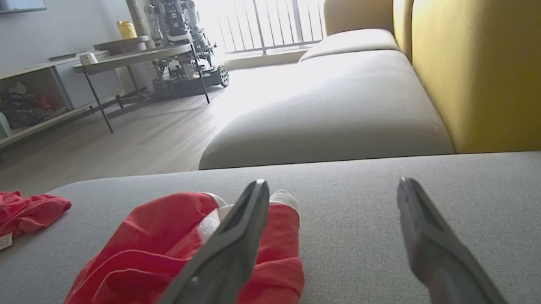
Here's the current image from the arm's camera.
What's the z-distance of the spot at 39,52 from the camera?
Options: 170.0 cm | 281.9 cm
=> 281.9 cm
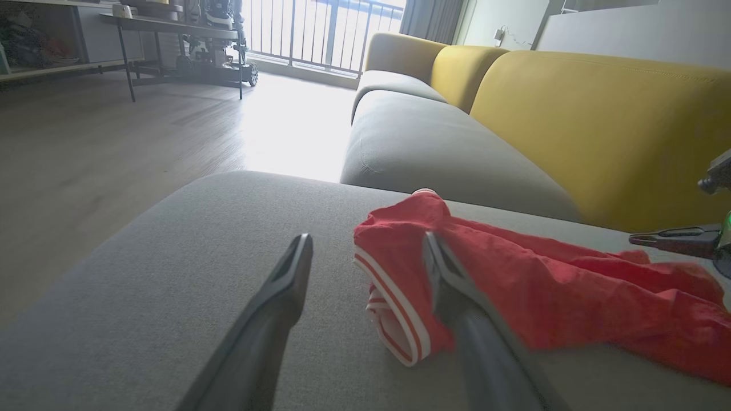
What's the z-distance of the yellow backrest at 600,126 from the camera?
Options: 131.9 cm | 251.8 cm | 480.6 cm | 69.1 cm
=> 69.1 cm
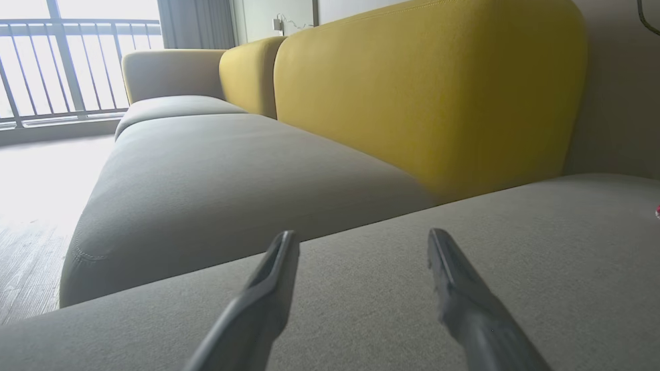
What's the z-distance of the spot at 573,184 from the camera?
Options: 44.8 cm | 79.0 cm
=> 44.8 cm
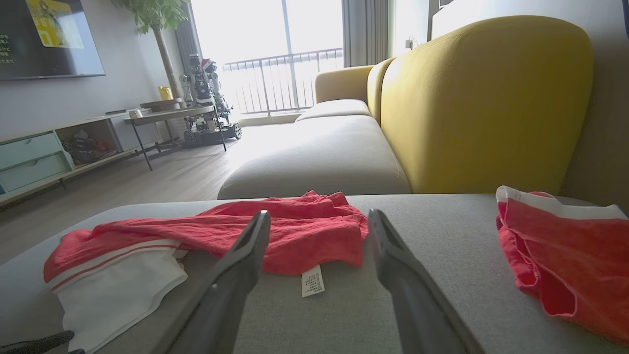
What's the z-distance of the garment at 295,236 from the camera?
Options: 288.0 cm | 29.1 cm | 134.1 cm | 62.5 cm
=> 29.1 cm
